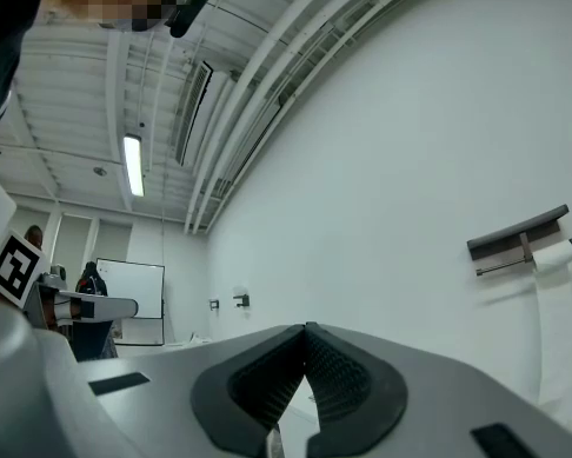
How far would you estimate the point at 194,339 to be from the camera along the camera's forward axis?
2.229 meters

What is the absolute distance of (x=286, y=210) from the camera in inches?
48.98

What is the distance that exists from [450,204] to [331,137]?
0.762 meters

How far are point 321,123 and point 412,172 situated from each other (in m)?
0.759

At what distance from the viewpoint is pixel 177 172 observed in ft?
8.121

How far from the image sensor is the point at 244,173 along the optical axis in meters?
2.270

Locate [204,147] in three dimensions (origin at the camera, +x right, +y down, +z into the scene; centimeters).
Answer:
(-91.3, -89.5, 182.8)

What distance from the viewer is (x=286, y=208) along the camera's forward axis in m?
1.246

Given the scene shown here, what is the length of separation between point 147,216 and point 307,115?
349.9 cm

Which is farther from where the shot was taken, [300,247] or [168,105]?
[168,105]

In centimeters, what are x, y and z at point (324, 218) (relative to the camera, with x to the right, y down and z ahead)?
(19.9, -5.6, 91.6)

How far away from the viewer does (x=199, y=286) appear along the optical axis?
127.82 inches

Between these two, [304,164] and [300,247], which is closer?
[300,247]

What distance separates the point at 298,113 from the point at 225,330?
98.13 inches

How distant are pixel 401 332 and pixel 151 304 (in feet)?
11.458

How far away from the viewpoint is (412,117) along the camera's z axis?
0.569 metres

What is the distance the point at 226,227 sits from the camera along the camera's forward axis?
8.304ft

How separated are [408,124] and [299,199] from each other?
73.7 centimetres

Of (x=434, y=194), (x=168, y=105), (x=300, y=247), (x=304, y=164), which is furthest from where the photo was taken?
(x=168, y=105)

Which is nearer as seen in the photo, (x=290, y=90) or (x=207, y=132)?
(x=290, y=90)

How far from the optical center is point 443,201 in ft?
1.491

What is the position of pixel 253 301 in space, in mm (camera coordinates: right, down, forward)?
(-283, 619, 1454)

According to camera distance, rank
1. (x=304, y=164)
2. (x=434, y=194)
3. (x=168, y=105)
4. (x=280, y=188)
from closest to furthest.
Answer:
(x=434, y=194) < (x=304, y=164) < (x=280, y=188) < (x=168, y=105)
